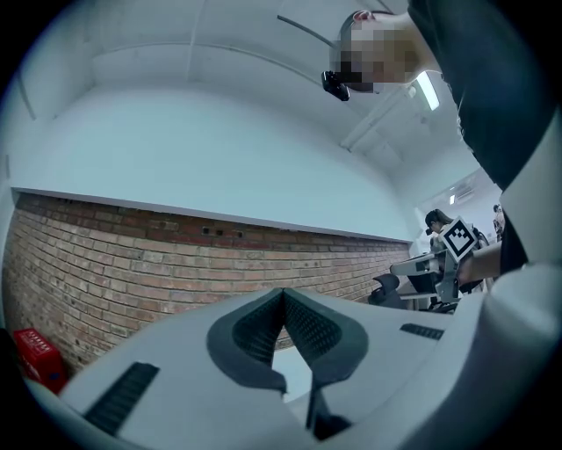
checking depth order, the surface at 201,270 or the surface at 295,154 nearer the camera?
the surface at 201,270

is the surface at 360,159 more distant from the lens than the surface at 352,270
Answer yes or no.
yes

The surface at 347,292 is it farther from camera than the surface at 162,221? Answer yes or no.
yes

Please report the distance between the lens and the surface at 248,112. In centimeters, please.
101.0 centimetres

